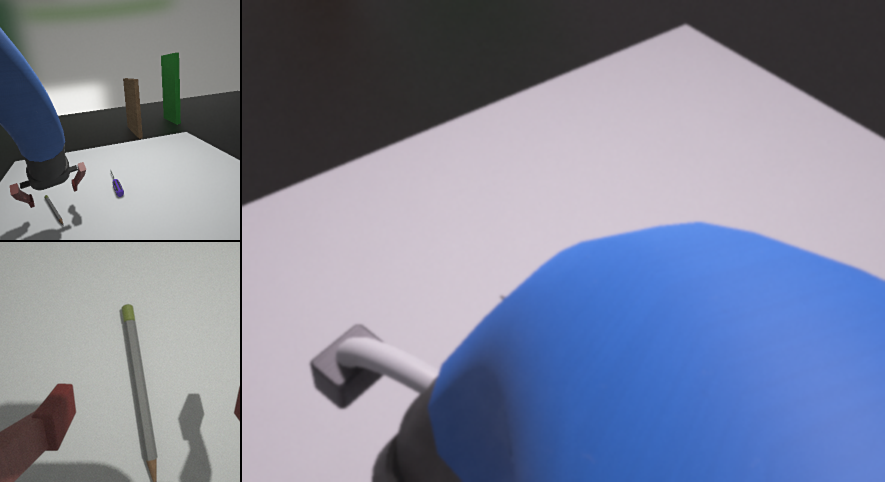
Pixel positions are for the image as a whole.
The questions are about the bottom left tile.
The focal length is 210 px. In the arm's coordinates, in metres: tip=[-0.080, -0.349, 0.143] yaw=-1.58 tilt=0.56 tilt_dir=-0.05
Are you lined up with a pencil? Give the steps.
Pencil: at (140, 390)
Where the gripper would land: (150, 399)
Error right in the picture ≈ -0.008 m
Error up in the picture ≈ 0.006 m
Picture right, in the arm's axes = (cos(yaw), sin(yaw)) = (cos(-1.58), sin(-1.58)) = (-0.009, -1.000)
Picture up, in the arm's axes = (-sin(yaw), cos(yaw)) = (1.000, -0.009)
Move = error right · picture right + error up · picture up = -0.008 · (-0.009, -1.000) + 0.006 · (1.000, -0.009) = (0.006, 0.008) m
Target = tip + move = (-0.080, -0.349) + (0.006, 0.008) = (-0.074, -0.341) m
Length of the move = √(0.006² + 0.008²) = 0.010 m
Lined up (within 0.02 m)? 0.010 < 0.02, so yes
